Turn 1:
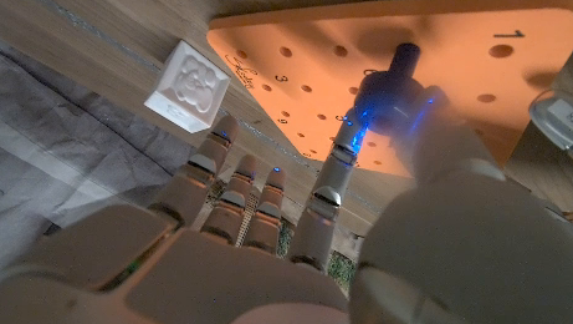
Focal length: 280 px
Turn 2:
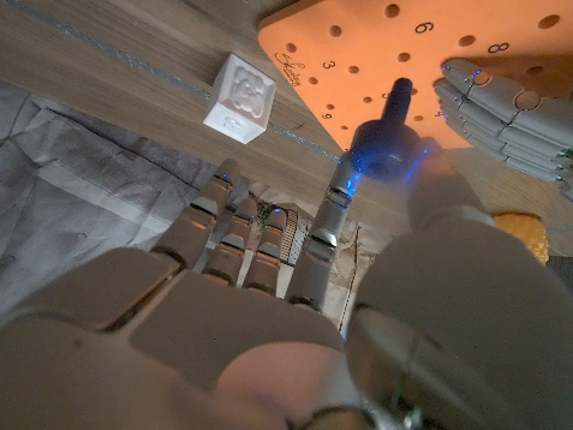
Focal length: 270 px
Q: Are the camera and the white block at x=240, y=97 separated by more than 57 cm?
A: no
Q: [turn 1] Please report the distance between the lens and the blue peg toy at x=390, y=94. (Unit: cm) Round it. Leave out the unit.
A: 13
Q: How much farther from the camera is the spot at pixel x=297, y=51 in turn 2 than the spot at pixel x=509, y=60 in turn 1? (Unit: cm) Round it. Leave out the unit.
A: 9
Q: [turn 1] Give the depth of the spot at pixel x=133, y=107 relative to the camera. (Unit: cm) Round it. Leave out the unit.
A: 49
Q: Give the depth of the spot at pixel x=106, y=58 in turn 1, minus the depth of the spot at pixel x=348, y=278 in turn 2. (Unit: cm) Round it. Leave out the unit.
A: -39
